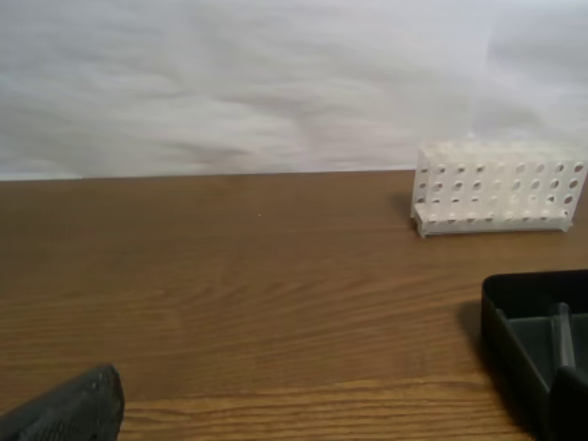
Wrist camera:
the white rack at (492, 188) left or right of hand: right
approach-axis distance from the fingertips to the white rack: 36.8 cm
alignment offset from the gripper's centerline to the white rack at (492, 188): 15.9 cm to the right, 8.9 cm down
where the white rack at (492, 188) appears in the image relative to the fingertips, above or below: above
